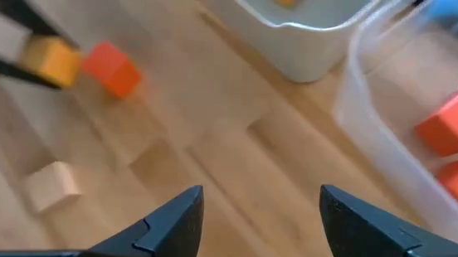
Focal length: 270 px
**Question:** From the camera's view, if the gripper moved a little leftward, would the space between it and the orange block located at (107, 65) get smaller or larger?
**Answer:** smaller

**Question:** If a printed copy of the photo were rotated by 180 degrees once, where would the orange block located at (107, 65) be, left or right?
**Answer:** right

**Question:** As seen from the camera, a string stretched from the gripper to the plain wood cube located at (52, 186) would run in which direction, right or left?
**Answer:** left

